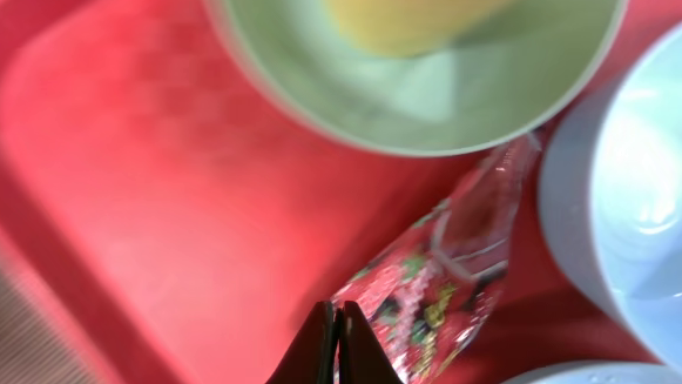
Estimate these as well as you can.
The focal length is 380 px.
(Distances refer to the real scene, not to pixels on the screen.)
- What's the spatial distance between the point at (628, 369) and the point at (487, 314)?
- 57 mm
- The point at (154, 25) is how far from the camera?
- 147 mm
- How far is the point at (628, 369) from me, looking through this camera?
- 147 mm
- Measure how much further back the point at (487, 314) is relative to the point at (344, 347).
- 81 mm
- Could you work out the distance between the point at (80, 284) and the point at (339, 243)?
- 102 mm
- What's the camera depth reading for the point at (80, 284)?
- 147 mm
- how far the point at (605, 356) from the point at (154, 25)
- 227 mm
